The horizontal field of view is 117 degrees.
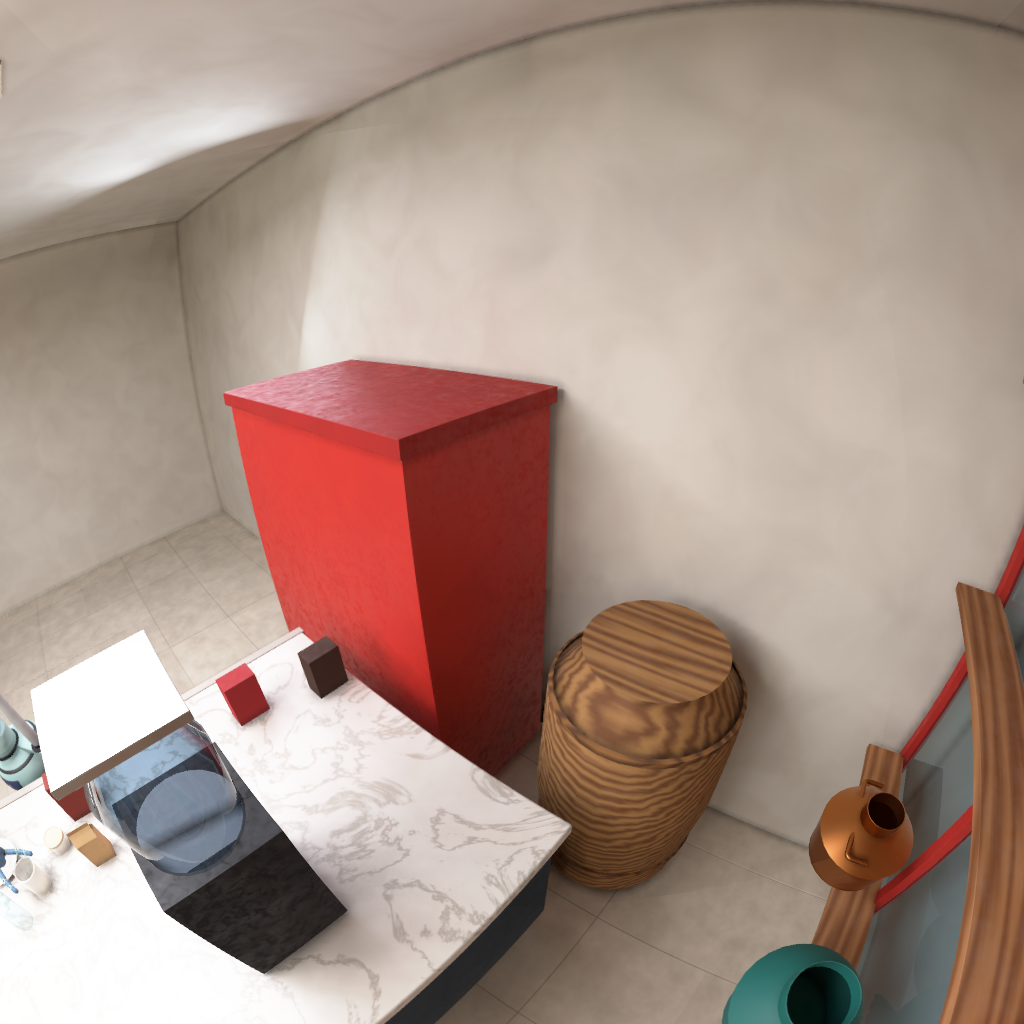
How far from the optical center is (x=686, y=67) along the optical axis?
3.384 feet

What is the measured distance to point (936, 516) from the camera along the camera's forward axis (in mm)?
1104

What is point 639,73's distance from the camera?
44.19 inches

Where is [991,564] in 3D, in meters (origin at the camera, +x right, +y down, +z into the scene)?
(1.435, 0.157, 1.010)

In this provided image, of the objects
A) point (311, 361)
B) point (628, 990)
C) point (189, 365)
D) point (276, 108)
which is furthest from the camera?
point (189, 365)

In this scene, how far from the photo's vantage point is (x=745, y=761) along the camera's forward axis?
186.2 centimetres

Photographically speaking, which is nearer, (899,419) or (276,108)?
(899,419)

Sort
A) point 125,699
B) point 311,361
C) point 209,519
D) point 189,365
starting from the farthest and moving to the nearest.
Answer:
point 209,519, point 189,365, point 311,361, point 125,699

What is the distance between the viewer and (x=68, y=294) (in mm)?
3034

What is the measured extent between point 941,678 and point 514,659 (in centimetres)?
172.6

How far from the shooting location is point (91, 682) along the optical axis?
0.581 m

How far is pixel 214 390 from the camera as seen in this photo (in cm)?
410.8

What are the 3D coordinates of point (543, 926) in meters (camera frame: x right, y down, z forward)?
(0.132, 1.743, 1.606)

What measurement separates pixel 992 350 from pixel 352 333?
106.79 inches

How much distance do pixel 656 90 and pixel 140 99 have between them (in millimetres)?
1945

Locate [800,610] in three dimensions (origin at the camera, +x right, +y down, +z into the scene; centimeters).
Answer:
(98.7, 33.7, 150.2)

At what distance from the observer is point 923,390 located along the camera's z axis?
3.365ft

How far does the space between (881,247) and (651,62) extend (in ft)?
2.948

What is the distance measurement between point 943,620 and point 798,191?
4.499 feet

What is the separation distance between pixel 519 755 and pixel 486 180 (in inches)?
106.48

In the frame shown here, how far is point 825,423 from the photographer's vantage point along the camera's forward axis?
125.5 centimetres

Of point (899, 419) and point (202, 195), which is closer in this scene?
point (899, 419)

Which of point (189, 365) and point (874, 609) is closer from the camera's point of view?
point (874, 609)
